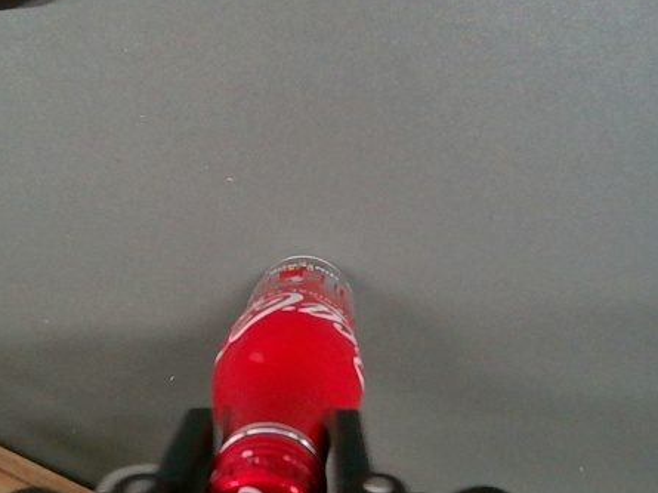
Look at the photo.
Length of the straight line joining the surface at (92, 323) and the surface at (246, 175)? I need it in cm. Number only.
11.6
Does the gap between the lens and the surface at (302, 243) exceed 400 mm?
no
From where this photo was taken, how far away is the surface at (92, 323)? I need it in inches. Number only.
11.9
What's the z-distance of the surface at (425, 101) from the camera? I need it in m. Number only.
0.288
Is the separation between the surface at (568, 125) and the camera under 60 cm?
yes
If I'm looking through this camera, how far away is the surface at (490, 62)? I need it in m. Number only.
0.286
